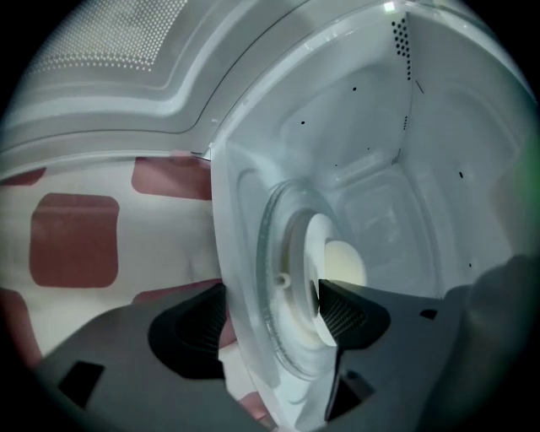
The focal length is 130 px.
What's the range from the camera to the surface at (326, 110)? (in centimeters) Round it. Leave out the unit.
10
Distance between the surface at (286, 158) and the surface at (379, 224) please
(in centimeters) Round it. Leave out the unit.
23
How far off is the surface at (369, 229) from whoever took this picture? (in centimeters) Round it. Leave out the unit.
23
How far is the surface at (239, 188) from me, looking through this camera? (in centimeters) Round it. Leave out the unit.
9
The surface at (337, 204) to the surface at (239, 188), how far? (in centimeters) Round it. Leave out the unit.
24
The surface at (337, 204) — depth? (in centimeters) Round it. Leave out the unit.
27
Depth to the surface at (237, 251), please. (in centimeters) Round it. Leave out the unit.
8
